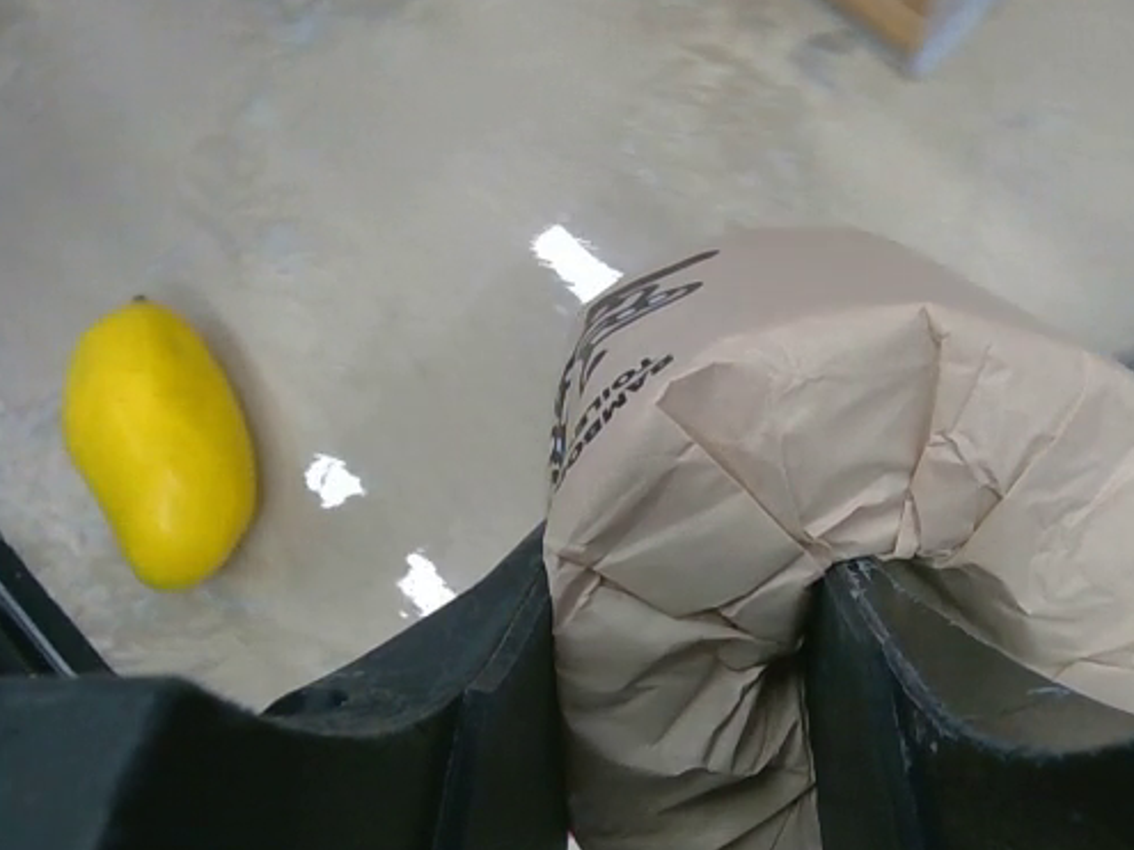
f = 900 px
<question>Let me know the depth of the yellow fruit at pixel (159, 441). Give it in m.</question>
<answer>Roughly 0.353 meters.</answer>
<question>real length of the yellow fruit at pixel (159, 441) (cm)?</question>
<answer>Roughly 10.9 centimeters.</answer>
